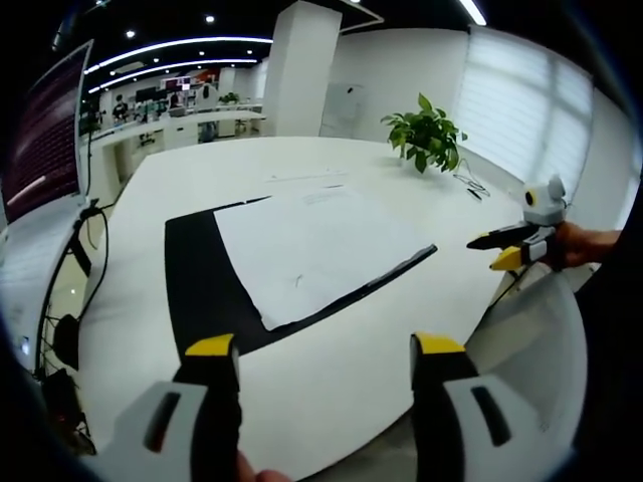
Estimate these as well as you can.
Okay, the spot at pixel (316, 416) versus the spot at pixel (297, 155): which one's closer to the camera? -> Depth-wise, of the spot at pixel (316, 416) and the spot at pixel (297, 155), the nearer is the spot at pixel (316, 416).
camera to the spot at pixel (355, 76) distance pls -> The spot at pixel (355, 76) sits 103.8 inches from the camera.
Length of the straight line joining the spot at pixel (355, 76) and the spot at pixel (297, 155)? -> The direct distance between the spot at pixel (355, 76) and the spot at pixel (297, 155) works out to 118.6 inches.
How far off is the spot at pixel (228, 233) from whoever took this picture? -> The camera is separated from the spot at pixel (228, 233) by 13.9 inches.
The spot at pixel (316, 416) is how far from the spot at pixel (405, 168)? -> Measured point to point, the spot at pixel (405, 168) and the spot at pixel (316, 416) are 40.0 inches apart.
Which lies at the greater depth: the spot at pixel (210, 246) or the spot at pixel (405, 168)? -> Comparing the spot at pixel (210, 246) with the spot at pixel (405, 168), the object at greater depth is the spot at pixel (405, 168).
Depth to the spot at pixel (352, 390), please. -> By my estimate, the spot at pixel (352, 390) is 7.3 inches from the camera.
